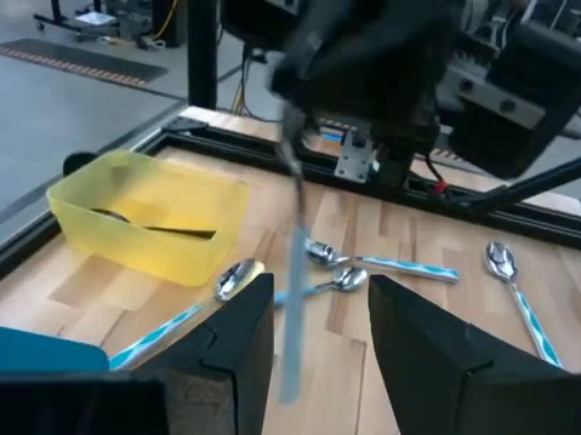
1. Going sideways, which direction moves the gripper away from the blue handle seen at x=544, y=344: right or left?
Left
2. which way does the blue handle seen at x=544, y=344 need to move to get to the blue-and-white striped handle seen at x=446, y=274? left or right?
Left
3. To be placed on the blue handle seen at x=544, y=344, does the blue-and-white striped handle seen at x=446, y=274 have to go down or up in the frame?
Down
